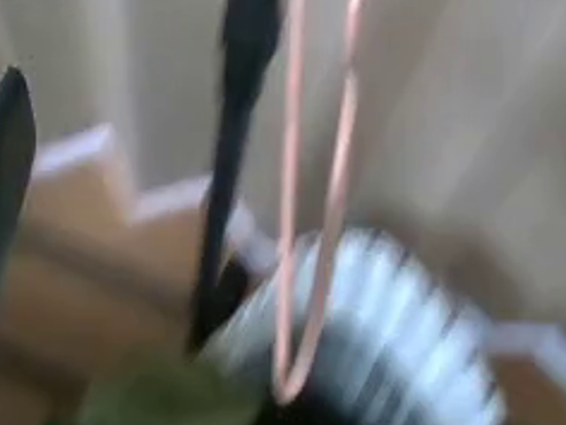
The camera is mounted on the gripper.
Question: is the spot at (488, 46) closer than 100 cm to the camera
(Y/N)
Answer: Y

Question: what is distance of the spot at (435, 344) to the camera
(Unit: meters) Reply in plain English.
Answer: The range from the camera to the spot at (435, 344) is 0.744 m.

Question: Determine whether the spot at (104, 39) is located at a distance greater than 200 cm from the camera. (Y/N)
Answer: N

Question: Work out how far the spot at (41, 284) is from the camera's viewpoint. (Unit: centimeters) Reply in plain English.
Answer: The spot at (41, 284) appears at a camera distance of 111.2 cm.

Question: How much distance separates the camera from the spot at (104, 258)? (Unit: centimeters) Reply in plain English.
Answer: The depth of the spot at (104, 258) is 113.6 cm.

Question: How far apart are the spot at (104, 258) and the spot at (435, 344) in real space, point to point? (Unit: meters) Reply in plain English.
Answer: The 3D distance between the spot at (104, 258) and the spot at (435, 344) comes to 0.565 m.

